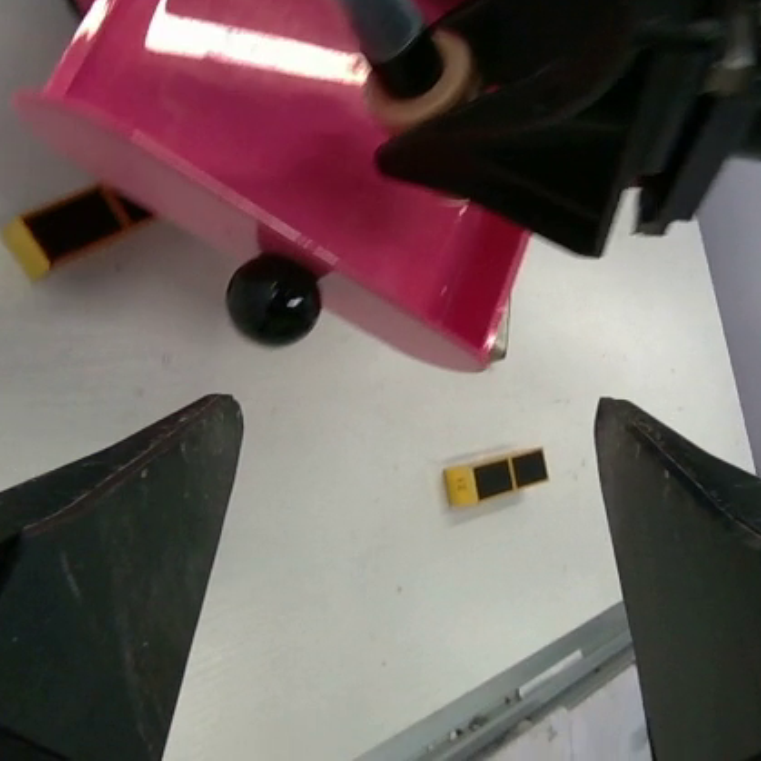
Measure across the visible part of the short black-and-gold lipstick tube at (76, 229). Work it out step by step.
Real span ≈ 2.2 cm
Edge pixels: (60, 200), (88, 249)
Apparent span = √((88 − 60)² + (249 − 200)²) = 56 px
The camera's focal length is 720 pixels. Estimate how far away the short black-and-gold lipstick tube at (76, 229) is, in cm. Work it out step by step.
Depth = focal length × real span / apparent span = 720 × 2.2 / 56 = 28.3 cm
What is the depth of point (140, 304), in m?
0.32
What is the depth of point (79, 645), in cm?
8.5
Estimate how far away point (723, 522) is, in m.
0.08
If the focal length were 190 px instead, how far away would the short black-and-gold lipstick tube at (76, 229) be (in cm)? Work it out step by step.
Depth = focal length × real span / apparent span = 190 × 2.2 / 56 = 7.5 cm
